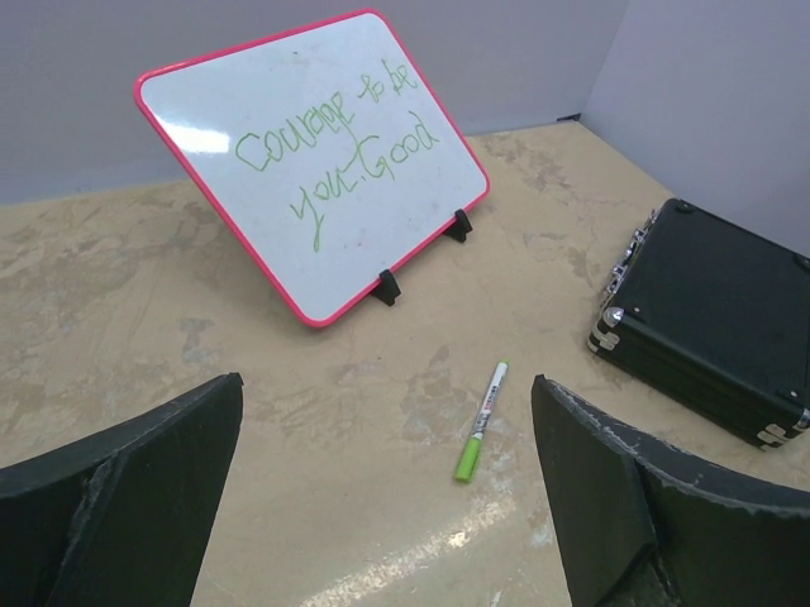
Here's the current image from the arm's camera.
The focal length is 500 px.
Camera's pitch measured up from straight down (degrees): 43
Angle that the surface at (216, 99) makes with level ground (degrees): 36
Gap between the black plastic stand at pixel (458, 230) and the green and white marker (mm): 187
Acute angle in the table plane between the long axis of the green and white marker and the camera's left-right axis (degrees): 67
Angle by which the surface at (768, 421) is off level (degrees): 89
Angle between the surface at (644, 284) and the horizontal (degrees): 1
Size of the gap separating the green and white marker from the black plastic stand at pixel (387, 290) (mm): 126
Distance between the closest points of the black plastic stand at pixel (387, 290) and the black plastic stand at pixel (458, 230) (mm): 136
